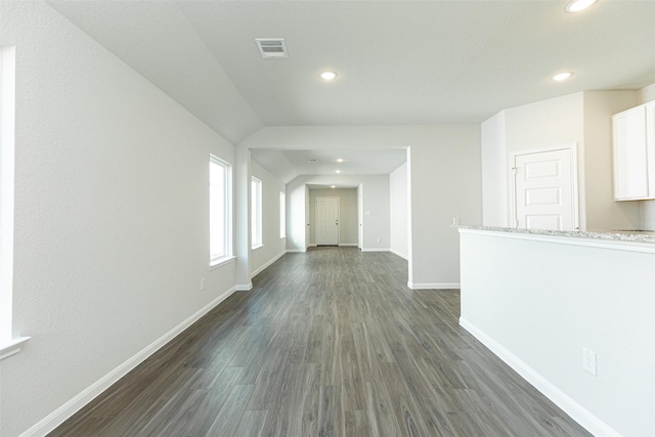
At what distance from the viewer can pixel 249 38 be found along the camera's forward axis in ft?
7.15

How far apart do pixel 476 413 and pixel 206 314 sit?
2.84m

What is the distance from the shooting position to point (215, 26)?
204cm

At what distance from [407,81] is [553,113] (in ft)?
6.65

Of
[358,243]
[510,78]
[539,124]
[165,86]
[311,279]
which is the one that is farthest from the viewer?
[358,243]

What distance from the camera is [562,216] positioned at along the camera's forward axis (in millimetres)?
3346

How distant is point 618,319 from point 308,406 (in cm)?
168

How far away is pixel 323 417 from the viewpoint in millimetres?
1553

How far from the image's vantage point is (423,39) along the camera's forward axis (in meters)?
2.22

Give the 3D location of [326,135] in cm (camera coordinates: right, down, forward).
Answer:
(-1, -131, 432)

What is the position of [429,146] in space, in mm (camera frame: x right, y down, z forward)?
(1602, -1127, 4293)

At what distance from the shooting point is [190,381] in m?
1.91

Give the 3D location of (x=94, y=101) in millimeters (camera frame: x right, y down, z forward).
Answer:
(-1515, -759, 1775)

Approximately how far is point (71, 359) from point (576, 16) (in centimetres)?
403

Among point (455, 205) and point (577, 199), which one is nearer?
point (577, 199)

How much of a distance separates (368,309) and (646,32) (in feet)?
11.5

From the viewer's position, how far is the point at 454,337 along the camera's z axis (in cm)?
258

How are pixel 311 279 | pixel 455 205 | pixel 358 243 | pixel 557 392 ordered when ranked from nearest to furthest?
1. pixel 557 392
2. pixel 455 205
3. pixel 311 279
4. pixel 358 243

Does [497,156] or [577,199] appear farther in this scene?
[497,156]

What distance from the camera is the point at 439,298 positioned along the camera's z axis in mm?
3801

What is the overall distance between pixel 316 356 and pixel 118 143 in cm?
221

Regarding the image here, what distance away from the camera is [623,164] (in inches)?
121

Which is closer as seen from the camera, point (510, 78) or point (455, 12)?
point (455, 12)
